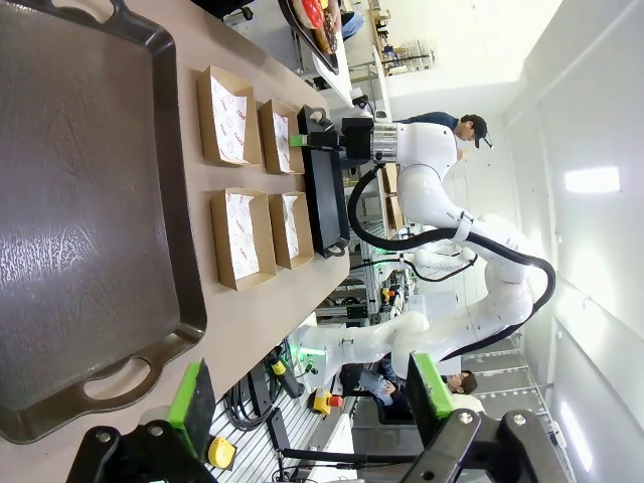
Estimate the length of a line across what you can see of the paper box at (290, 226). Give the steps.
True span: about 14.9 cm
Edges: (286, 194), (296, 266)
Span in the image = sqrt((296 - 286)^2 + (266 - 194)^2) = 73 px
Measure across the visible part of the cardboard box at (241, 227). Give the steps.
True span: about 15.5 cm
Edges: (237, 188), (249, 287)
Span in the image = sqrt((249 - 237)^2 + (287 - 188)^2) = 100 px
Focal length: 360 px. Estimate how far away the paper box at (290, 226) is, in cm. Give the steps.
Depth = focal length * true span / span in the image = 360 * 14.9 / 73 = 73.5 cm
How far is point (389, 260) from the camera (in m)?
2.67
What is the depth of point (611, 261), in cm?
212.1
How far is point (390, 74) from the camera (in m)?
4.30
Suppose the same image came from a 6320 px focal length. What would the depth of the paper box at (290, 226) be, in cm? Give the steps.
Depth = focal length * true span / span in the image = 6320 * 14.9 / 73 = 1290.0 cm
